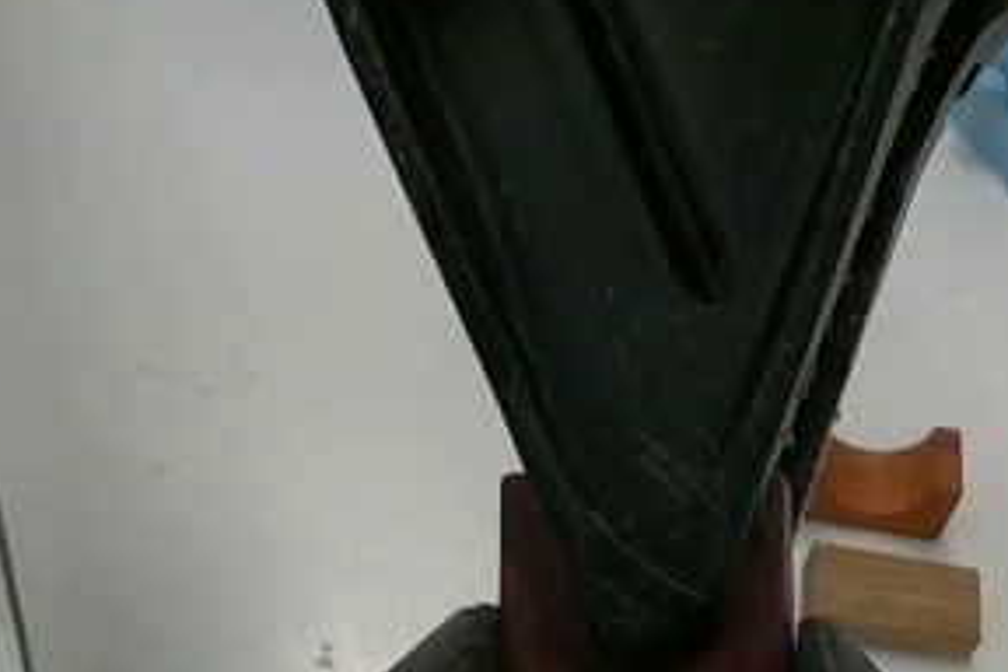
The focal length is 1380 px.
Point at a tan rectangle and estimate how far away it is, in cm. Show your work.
Position in the image: (890, 603)
Edge pixels: (885, 649), (900, 559)
Size in the image = √((900 - 885)² + (649 - 559)²) = 91 px
True size ≈ 3.1 cm
Depth = focal length · true size / size in the image = 1380 · 3.1 / 91 = 47.0 cm
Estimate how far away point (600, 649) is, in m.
0.140
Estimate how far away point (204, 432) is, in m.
0.472
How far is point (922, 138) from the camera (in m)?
0.159
